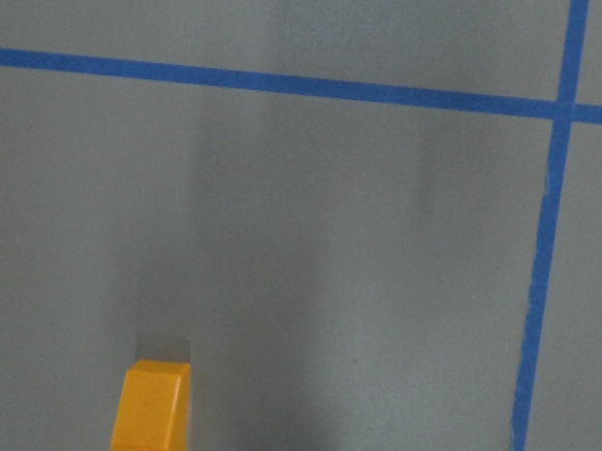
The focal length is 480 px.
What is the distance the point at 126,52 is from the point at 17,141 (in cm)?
8.3

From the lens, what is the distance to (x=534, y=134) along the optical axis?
26.4 cm

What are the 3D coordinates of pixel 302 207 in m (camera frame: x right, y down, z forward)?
(0.001, -0.010, 0.273)

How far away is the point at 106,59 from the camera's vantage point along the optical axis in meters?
0.272

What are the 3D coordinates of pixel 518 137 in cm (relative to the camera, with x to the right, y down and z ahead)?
(12.1, -4.9, 26.5)

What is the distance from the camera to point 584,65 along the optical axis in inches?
10.26

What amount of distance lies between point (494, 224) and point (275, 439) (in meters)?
0.178

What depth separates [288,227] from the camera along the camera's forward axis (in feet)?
0.898

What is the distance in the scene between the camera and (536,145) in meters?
0.265

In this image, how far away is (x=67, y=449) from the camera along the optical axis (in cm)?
28.8

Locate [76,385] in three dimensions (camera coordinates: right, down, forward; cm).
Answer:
(-13.4, 9.6, 28.5)

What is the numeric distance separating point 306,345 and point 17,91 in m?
0.223

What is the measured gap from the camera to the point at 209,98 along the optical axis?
0.271 m

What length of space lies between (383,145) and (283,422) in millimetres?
172

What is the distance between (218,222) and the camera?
27.5 cm

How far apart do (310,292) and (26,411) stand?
18.7 centimetres

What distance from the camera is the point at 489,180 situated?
26.7 cm

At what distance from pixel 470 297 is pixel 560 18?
161 millimetres
